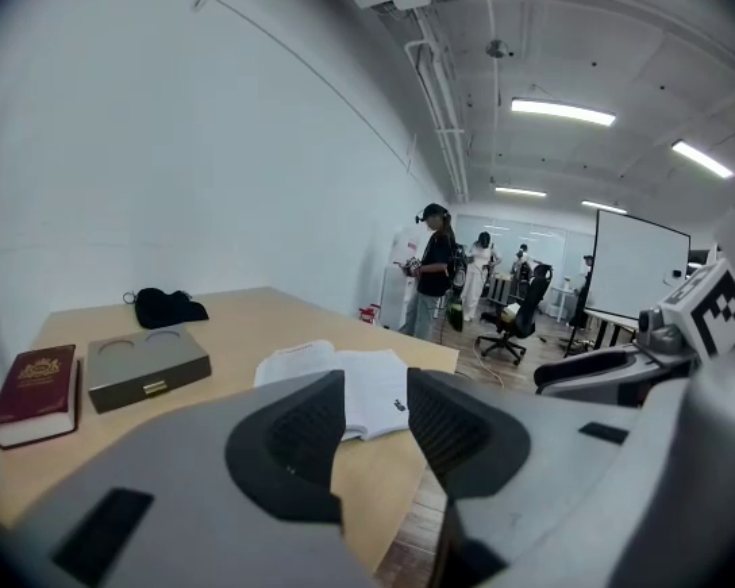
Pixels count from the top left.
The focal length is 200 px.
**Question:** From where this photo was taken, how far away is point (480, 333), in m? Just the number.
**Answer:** 2.810

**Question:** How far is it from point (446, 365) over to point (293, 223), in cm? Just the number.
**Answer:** 107.8

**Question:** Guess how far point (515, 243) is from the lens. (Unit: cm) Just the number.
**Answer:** 410.6

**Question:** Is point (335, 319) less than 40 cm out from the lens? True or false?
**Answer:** False

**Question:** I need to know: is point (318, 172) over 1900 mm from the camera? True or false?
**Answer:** False

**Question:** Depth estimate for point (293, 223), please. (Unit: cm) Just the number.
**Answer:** 113.0

